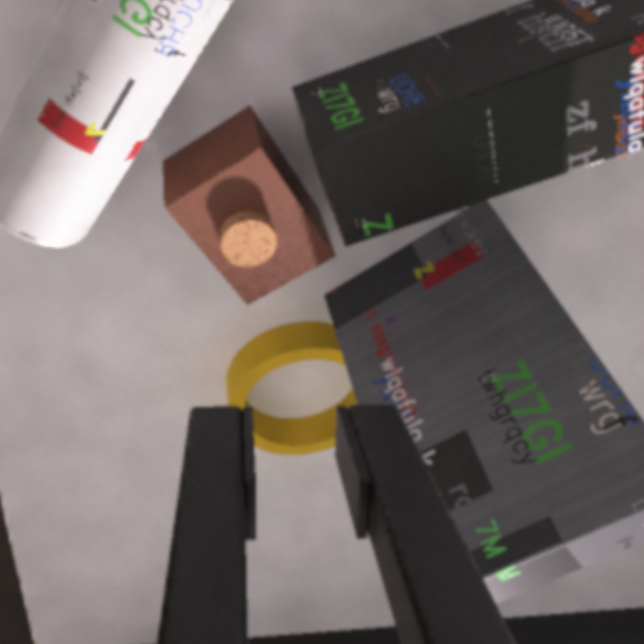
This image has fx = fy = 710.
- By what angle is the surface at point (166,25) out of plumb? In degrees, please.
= 77
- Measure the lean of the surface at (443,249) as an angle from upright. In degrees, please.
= 0
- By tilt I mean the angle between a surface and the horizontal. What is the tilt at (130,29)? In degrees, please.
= 9
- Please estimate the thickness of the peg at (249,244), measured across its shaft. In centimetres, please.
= 2.5
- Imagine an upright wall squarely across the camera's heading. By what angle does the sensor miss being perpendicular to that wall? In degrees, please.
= 42
